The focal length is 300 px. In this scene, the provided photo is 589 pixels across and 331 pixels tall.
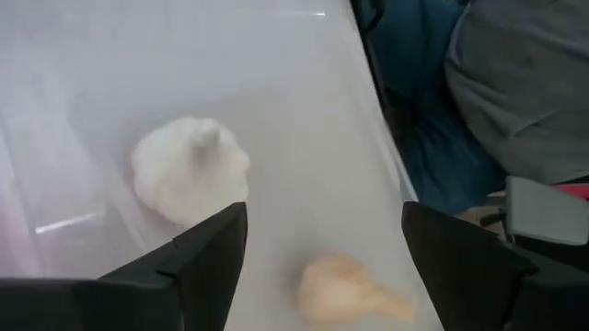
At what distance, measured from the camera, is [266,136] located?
0.203 meters

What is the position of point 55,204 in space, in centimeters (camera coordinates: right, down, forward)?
(-11.7, 1.7, 14.2)

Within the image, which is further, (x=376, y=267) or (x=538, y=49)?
(x=538, y=49)

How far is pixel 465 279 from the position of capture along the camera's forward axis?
0.073 metres

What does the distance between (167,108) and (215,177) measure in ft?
0.162

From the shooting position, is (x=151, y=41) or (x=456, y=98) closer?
(x=151, y=41)

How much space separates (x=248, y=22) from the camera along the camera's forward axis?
8.20 inches

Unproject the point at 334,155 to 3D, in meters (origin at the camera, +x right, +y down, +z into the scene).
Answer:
(0.029, -0.010, 0.229)

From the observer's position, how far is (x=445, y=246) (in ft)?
0.263

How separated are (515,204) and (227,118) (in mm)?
453

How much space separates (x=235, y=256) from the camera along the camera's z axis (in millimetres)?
96

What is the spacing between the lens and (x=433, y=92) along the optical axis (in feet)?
1.855

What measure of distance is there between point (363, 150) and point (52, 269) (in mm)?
208

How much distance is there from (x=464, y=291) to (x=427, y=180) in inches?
19.92

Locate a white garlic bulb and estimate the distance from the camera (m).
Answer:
[189, 179], 0.167 m

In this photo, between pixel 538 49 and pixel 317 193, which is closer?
pixel 317 193

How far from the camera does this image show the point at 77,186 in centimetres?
14.8

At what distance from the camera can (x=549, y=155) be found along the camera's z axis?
41.0 cm
